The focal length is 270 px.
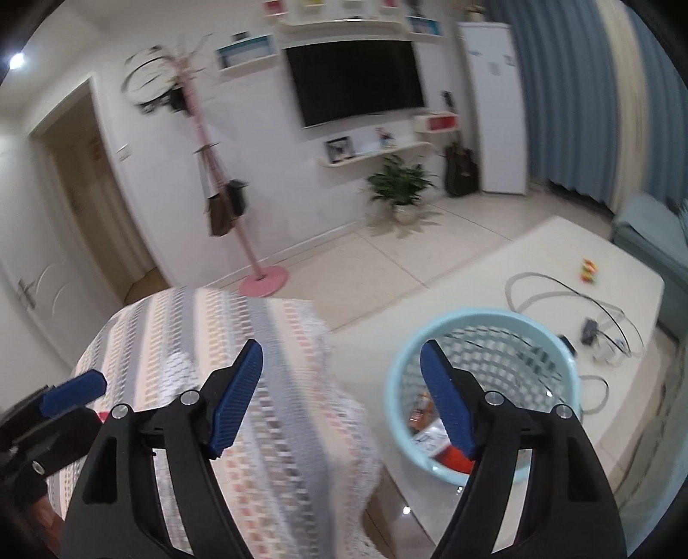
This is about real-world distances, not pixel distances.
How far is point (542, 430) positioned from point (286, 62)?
1972 millimetres

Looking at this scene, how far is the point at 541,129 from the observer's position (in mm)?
1622

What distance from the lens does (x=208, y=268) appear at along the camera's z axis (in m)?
1.795

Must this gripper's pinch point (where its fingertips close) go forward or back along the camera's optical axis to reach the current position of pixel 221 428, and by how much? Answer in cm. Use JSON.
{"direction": "back", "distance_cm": 6.6}

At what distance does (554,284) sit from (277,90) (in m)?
1.845

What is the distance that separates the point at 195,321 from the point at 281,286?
137.1 cm

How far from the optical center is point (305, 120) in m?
1.521

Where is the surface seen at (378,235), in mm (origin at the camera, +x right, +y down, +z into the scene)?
(261, -333, 1964)

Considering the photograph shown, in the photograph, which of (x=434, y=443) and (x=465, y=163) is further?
(x=465, y=163)

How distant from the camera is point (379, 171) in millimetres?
1958

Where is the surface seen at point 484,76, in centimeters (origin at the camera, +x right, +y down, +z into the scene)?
(118.1, -170.6, 149.0)

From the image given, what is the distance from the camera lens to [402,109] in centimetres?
176.3

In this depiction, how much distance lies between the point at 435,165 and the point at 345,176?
88.3 centimetres

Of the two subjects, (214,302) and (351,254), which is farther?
(351,254)

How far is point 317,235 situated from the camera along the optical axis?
2027 mm

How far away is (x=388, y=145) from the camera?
186.2cm

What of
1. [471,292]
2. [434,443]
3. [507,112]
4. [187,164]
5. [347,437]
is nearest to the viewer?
[347,437]

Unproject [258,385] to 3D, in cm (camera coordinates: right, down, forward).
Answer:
(-8.7, 10.9, 24.6)

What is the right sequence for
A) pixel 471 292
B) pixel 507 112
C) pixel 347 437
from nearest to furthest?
pixel 347 437 < pixel 471 292 < pixel 507 112

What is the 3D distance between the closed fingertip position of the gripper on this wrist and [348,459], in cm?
15.5

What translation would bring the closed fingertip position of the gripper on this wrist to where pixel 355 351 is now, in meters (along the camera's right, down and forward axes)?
(0.030, 0.151, 0.548)

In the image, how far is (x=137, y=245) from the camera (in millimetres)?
2589

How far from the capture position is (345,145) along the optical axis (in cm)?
175.3

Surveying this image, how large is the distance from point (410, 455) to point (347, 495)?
0.079 m

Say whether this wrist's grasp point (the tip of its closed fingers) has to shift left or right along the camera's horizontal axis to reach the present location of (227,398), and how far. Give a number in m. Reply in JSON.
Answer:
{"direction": "left", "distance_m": 0.038}

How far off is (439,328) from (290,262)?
5.522 ft

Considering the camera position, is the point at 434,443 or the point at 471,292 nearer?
the point at 434,443
